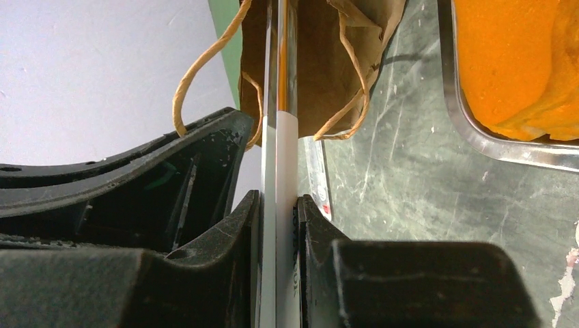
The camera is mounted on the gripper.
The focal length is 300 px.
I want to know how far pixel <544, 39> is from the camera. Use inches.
3.7 in
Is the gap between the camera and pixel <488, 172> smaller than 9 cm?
no
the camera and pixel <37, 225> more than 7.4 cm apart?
yes
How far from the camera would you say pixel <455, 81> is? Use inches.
6.4 in
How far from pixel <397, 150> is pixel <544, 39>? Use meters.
0.156 m
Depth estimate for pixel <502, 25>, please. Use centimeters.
10.8 cm
